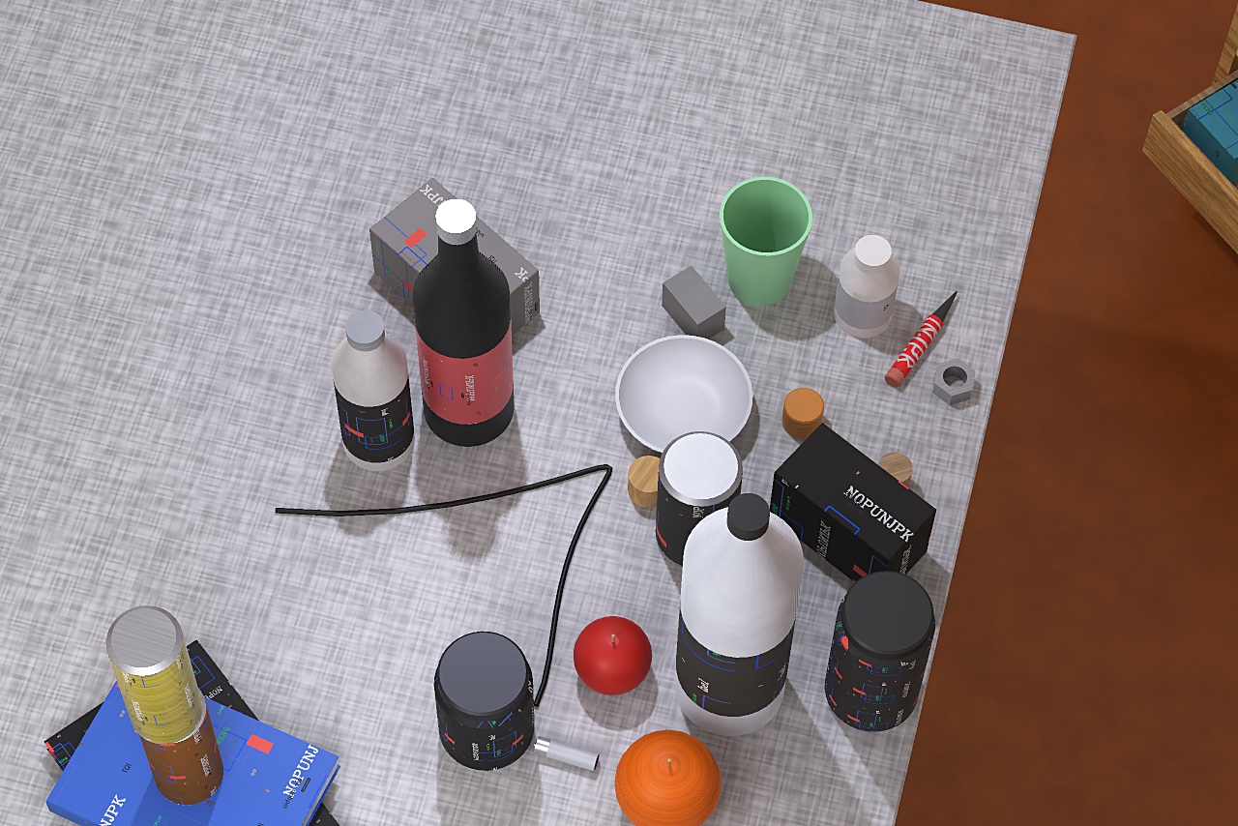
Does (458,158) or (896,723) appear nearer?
(896,723)

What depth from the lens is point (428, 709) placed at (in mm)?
2412

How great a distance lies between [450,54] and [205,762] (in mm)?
741

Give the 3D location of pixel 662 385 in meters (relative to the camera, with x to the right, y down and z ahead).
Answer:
(0.036, -0.023, 2.548)

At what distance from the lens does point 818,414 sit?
2.508 m

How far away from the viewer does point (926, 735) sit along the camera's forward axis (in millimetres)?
3235

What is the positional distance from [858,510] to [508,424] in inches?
12.35

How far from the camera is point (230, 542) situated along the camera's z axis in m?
2.479

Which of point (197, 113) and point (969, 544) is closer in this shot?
point (197, 113)

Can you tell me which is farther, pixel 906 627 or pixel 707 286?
pixel 707 286

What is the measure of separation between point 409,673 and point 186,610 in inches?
7.46

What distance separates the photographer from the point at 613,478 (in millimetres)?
2511

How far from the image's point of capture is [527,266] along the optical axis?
252.3 cm

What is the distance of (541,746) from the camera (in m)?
2.383

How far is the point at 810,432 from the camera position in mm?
2523

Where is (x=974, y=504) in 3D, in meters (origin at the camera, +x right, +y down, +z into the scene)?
(0.393, 0.101, 3.366)

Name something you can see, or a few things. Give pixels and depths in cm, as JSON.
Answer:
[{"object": "block", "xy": [693, 305], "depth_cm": 254.5}, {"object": "cylinder", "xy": [802, 412], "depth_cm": 250.9}]

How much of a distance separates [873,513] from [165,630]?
1.974ft
